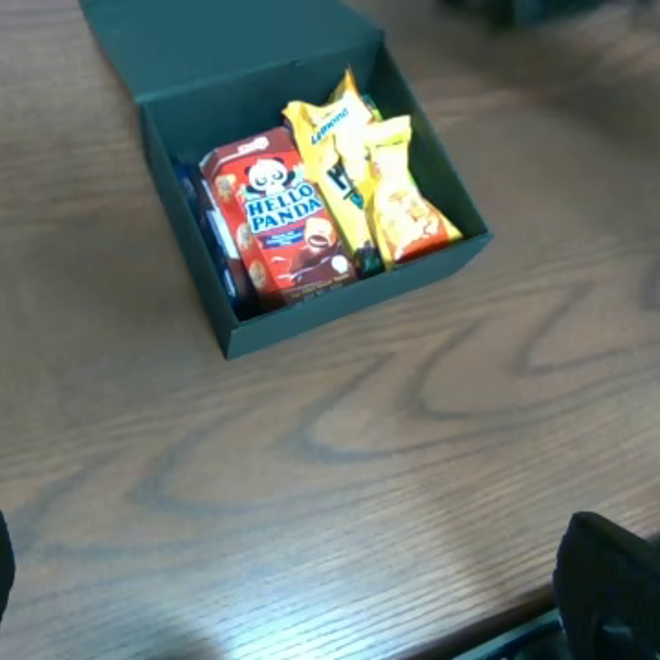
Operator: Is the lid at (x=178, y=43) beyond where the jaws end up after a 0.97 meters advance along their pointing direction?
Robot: nope
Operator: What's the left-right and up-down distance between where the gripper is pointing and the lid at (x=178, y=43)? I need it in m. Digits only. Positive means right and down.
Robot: [-0.077, -0.070]
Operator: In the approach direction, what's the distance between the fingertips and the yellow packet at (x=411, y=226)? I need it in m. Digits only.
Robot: 0.354
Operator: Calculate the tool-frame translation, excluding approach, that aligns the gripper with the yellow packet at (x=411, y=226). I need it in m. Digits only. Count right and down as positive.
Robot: [+0.096, +0.051]
